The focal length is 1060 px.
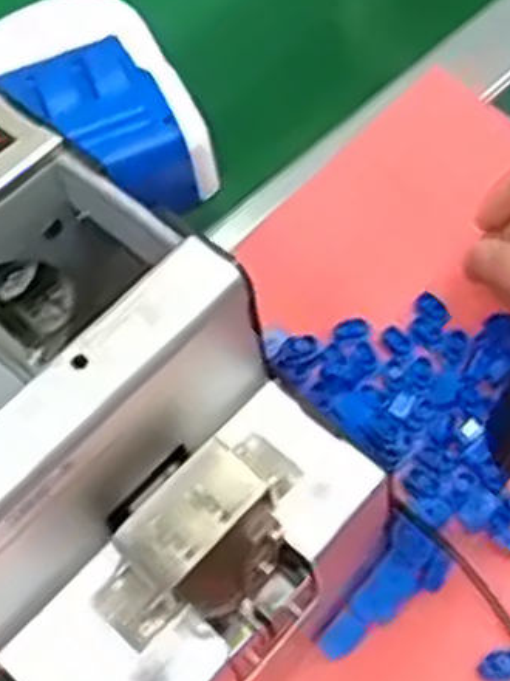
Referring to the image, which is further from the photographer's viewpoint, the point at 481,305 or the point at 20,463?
the point at 481,305

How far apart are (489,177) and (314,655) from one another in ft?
0.682

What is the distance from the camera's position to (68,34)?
0.529 meters

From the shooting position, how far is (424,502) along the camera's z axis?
422 mm

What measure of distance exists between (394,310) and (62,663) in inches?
8.53

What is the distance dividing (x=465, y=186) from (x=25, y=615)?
251mm

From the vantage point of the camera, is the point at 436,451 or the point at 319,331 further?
the point at 319,331

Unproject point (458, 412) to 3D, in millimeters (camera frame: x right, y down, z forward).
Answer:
(83, 29, 434)

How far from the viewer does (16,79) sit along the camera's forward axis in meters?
0.488

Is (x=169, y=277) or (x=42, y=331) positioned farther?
(x=42, y=331)

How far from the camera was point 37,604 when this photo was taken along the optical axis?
1.120ft

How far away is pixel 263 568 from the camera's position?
33.9cm

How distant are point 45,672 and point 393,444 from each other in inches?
6.39

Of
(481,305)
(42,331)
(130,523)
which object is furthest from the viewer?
(481,305)

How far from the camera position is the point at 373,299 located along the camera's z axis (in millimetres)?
482

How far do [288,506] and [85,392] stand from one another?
0.084 meters

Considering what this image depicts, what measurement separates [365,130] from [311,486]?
0.643 feet

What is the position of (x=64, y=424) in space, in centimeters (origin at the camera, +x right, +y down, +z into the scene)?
(-5.2, 2.3, 30.3)

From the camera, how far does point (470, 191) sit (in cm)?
46.0

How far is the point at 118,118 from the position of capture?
48.1 centimetres

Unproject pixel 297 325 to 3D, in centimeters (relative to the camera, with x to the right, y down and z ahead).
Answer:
(2.0, -0.7, 49.4)

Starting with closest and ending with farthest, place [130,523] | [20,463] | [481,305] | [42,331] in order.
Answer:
[20,463], [130,523], [42,331], [481,305]

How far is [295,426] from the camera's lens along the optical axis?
36.1 cm
